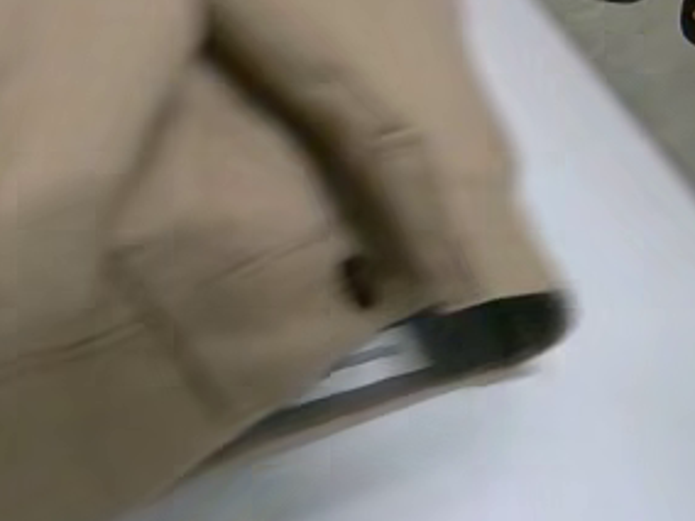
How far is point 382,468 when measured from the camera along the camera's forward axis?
0.285 m

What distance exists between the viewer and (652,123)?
709 millimetres

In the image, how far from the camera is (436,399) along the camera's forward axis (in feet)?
1.056

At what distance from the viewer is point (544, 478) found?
33.2cm

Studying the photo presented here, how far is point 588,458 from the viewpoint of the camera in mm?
359

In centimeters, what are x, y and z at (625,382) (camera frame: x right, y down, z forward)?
(11.9, 5.3, 41.8)

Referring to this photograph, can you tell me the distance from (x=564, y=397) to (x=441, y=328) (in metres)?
0.073

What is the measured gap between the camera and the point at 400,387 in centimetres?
30.4

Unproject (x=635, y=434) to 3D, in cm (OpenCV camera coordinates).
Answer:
(11.6, 7.0, 39.3)

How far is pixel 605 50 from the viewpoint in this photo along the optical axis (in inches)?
28.57

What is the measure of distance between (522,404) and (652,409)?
0.302 feet

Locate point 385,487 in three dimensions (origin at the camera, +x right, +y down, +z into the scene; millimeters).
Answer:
(11, 66, 280)

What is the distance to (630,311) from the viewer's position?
1.542ft

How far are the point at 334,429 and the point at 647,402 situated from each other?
7.68 inches

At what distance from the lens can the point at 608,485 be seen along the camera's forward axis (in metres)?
0.356
